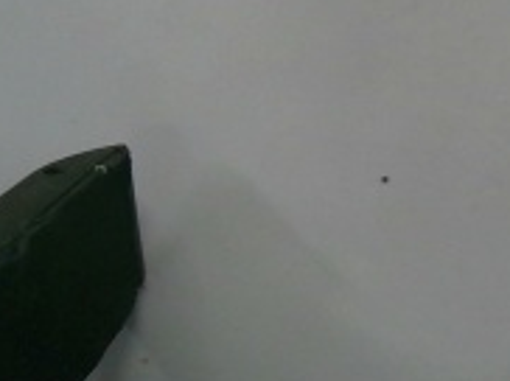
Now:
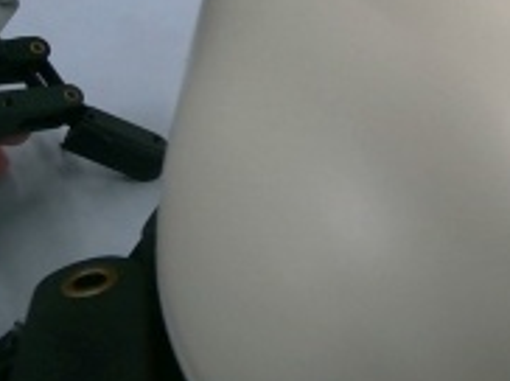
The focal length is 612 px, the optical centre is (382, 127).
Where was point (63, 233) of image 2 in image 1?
out of view
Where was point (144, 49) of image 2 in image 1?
out of view
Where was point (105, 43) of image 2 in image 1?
out of view
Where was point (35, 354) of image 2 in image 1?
on the gripper
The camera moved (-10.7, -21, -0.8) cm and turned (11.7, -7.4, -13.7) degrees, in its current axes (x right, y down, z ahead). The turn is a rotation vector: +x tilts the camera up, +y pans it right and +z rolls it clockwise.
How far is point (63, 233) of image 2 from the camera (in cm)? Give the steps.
In image 1: out of view, so can't triangulate
Estimated depth ≈ 25.0 cm
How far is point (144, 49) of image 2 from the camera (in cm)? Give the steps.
In image 1: out of view, so can't triangulate
Estimated depth ≈ 31.2 cm
